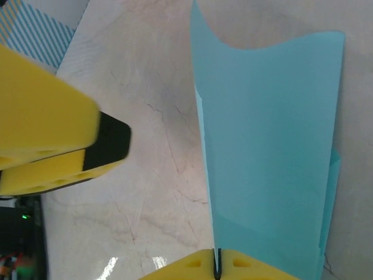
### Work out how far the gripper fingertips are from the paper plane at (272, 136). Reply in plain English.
The paper plane at (272, 136) sits 0.074 m from the gripper's fingertips.

